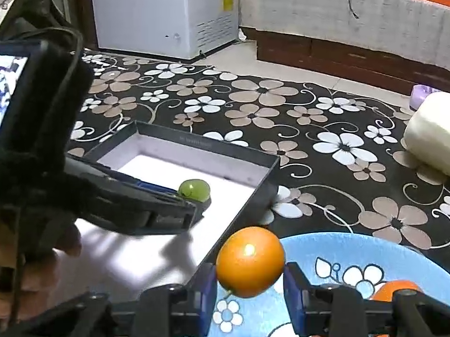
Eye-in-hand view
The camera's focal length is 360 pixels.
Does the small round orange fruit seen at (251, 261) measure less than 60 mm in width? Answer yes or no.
yes
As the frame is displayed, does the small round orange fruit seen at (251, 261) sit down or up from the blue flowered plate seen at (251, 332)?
up
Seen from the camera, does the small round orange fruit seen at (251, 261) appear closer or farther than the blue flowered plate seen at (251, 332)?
closer
